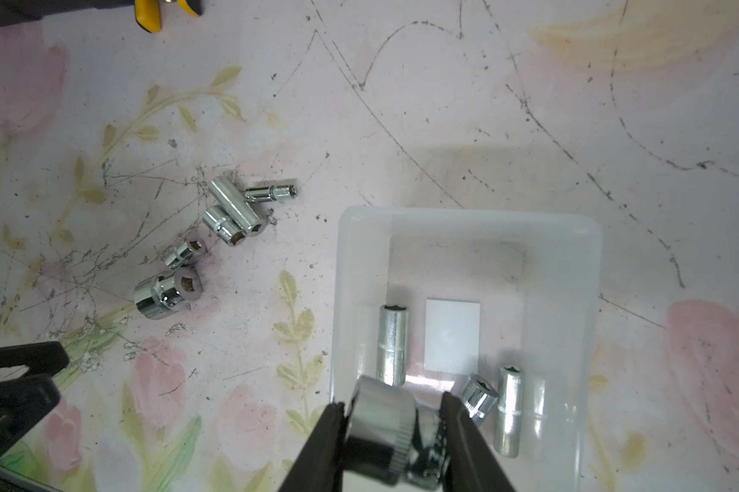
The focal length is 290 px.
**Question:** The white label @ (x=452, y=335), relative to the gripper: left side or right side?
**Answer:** right

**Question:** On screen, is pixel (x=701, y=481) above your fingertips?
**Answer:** No.

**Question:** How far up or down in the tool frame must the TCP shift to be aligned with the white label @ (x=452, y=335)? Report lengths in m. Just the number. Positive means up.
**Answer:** -0.046

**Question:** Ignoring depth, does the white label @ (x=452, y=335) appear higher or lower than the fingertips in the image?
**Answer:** Higher.

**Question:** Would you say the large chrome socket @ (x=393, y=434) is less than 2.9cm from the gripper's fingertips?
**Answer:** Yes.

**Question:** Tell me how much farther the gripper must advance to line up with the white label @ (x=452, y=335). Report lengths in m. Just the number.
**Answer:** 0.088

